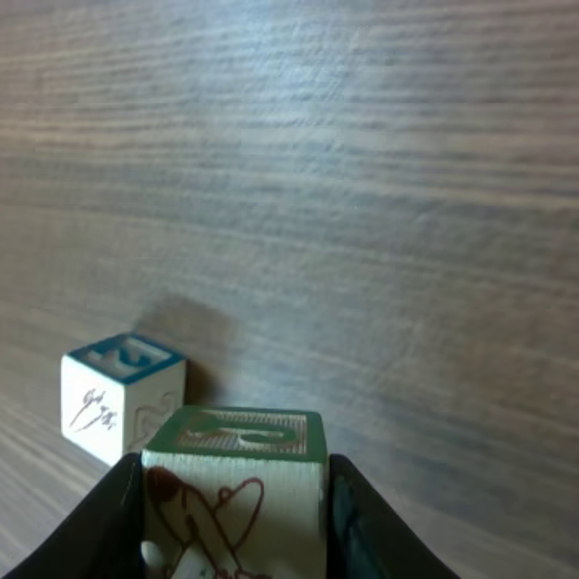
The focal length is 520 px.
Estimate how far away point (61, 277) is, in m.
0.21
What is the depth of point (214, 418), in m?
0.10
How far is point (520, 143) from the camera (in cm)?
10.7
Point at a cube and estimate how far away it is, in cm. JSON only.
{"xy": [124, 370], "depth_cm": 16.1}
